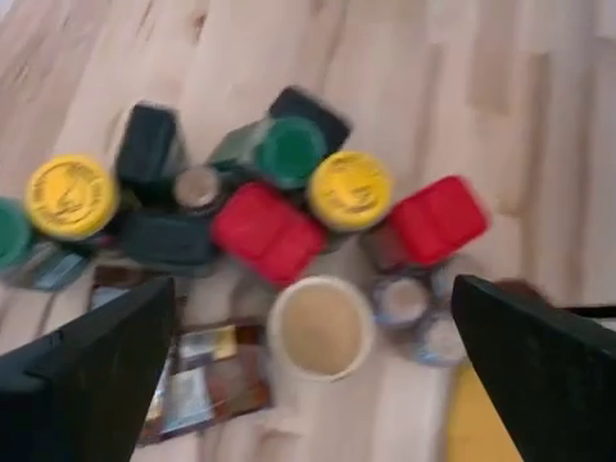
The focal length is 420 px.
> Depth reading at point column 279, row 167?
About 0.261 m.
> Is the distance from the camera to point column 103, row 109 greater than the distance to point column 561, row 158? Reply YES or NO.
NO
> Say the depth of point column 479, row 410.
I'd say 0.345 m.
